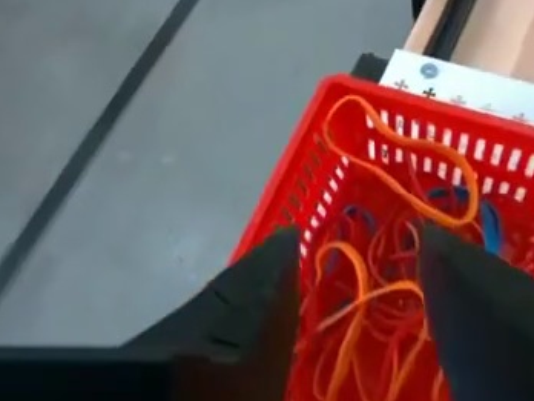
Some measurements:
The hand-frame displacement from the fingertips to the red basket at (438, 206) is 0.044 m right, 0.043 m down and 0.107 m forward.
